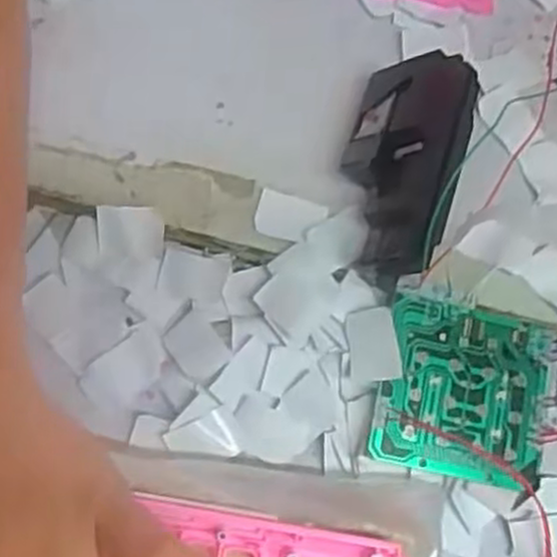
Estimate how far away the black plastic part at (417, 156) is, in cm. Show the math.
Opposite edges: (440, 50), (375, 282)
True size ≈ 9.9 cm
Size in the image = √((440 − 375)² + (282 − 50)²) = 241 px
Focal length ≈ 780 px
Depth = focal length × true size / size in the image = 780 × 9.9 / 241 = 32.0 cm
